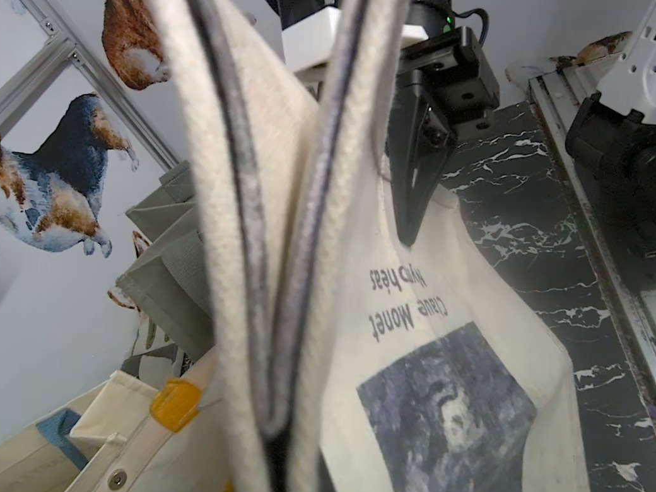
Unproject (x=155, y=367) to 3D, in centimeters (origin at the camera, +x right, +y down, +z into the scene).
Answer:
(-29.2, 18.9, 70.1)

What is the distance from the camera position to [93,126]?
30.78 inches

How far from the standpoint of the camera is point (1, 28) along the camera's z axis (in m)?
0.640

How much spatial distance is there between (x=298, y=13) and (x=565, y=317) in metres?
0.446

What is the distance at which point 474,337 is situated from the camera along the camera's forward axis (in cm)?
23.7

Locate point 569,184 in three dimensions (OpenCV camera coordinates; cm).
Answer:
(32.1, -8.0, 59.7)

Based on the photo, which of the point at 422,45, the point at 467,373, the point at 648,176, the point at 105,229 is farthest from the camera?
the point at 105,229

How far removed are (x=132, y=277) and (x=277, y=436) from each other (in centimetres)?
35.6

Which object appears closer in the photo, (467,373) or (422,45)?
(467,373)

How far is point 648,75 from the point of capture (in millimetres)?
401

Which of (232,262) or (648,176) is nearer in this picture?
(232,262)

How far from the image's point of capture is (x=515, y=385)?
0.802 feet

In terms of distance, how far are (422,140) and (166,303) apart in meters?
0.278

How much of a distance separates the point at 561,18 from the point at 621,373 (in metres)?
0.515

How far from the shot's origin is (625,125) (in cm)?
42.7

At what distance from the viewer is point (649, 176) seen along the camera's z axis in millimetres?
444

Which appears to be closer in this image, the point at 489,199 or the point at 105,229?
the point at 489,199

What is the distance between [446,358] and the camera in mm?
192

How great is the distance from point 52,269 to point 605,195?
0.791 m

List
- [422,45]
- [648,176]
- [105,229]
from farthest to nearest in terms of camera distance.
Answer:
[105,229], [648,176], [422,45]

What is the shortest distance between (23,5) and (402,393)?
2.930 ft

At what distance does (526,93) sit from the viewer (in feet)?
2.511

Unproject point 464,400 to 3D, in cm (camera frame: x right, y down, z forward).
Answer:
(5.7, 6.1, 19.0)
